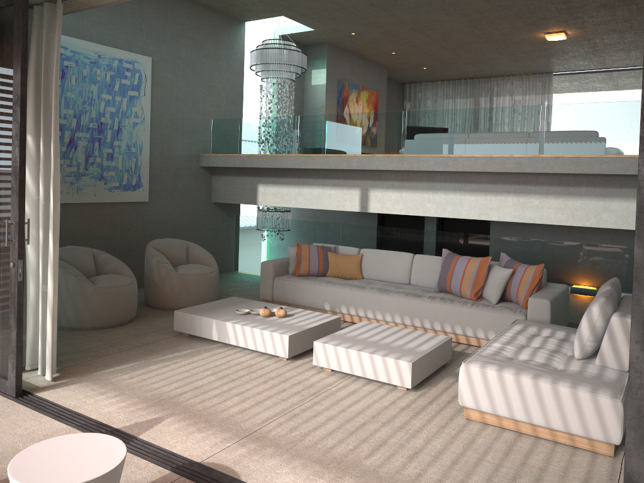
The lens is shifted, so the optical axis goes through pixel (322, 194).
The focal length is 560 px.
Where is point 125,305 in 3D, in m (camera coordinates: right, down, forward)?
(-2.10, 1.18, 5.94)

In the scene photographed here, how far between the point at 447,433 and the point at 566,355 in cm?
118

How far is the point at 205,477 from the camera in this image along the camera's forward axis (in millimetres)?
2986

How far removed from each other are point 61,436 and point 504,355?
290 cm

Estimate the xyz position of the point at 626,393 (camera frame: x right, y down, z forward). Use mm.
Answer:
(1910, 1245, 3484)

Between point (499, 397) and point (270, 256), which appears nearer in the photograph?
point (499, 397)

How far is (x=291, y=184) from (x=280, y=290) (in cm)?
193

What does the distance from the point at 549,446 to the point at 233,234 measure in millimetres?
6812

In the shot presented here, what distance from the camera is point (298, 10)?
8831 millimetres

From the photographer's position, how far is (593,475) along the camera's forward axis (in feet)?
10.3

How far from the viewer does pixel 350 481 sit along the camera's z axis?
3000mm

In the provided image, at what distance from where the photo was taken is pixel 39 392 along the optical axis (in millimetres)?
4065

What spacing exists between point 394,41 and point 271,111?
2.87 m

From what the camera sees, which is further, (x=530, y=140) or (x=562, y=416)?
(x=530, y=140)

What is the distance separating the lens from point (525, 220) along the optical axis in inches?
252

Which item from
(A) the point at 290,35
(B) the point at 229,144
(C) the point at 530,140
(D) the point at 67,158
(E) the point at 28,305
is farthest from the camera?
(A) the point at 290,35

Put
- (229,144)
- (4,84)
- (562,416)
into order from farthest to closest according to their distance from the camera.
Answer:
(229,144)
(4,84)
(562,416)

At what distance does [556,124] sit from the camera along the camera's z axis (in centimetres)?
614

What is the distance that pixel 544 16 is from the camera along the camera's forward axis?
8757 millimetres

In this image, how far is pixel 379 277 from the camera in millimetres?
6869

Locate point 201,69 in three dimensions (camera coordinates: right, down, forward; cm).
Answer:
(-190, -198, 877)

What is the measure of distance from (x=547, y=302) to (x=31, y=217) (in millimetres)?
4524
